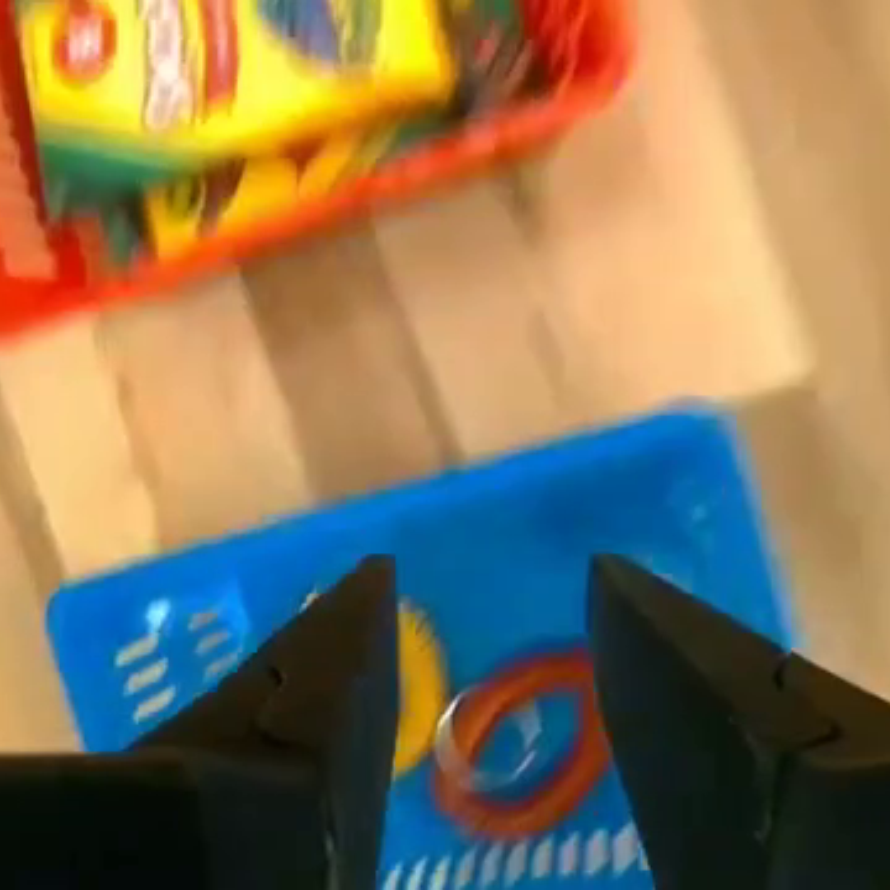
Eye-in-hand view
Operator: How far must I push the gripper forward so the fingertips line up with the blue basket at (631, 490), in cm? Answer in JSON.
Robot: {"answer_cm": 8.9}
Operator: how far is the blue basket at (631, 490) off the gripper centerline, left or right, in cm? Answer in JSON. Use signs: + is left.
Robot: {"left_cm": -3.9}
